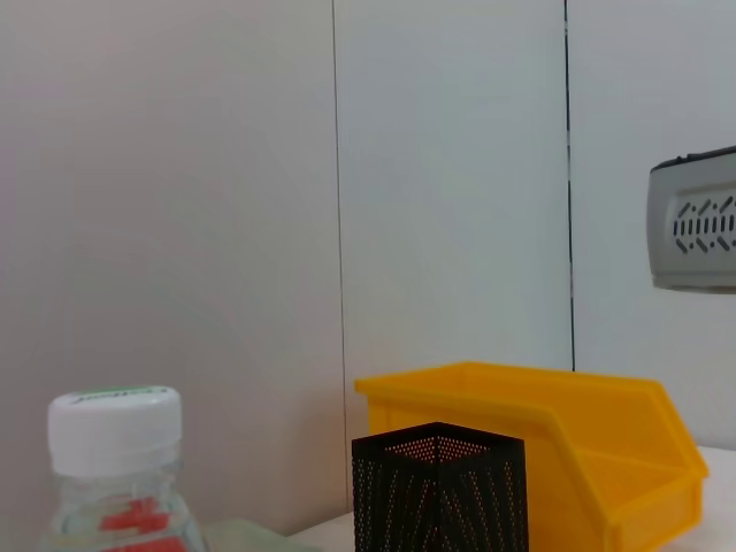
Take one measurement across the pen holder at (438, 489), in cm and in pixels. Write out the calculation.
True span: about 9.5 cm
Edges: (353, 487), (526, 487)
Span in pixels = 526 - 353 = 173 px
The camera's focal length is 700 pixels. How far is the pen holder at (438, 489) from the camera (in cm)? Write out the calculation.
Distance from the camera = focal length * true span / span in pixels = 700 * 9.5 / 173 = 38.4 cm
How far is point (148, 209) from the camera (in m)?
0.49
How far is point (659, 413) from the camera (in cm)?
50.6
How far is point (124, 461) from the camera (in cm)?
17.5
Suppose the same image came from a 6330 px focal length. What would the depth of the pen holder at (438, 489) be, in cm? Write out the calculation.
Distance from the camera = focal length * true span / span in pixels = 6330 * 9.5 / 173 = 347.6 cm
